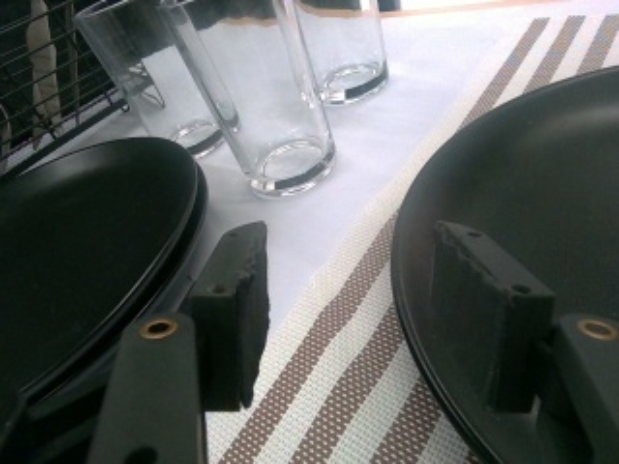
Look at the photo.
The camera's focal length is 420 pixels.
What's the distance to the striped woven mat at (x=341, y=377) from the camera position? Round it. Tell me briefly. Roughly 0.15 metres.
Tell me the distance between the camera and the matte black round plate at (x=604, y=221). Round it. Tell me briefly. Roughly 0.16 metres from the viewpoint.
Which is nearer to us in this shot, the spot at (x=275, y=221) or the spot at (x=474, y=31)? Tell me briefly. It's the spot at (x=275, y=221).
How far is the spot at (x=498, y=192) from me, looking through this camera? Round it. Tell me briefly. It's about 0.18 metres away.
What depth does the camera see the spot at (x=18, y=352) at? Round it. Tell me briefly. Close to 0.19 metres.
How much distance separates the camera from the spot at (x=453, y=47)? Round it. Tell me briefly. About 0.32 metres.
Need the camera-distance difference: the spot at (x=97, y=157) minus the spot at (x=418, y=403). Round it. Tell me briefly. It's 0.15 metres farther away.
Length of the straight line joining the matte black round plate at (x=604, y=221) and the striped woven mat at (x=341, y=377)? Round it. Tell me briefly. Approximately 0.11 metres.
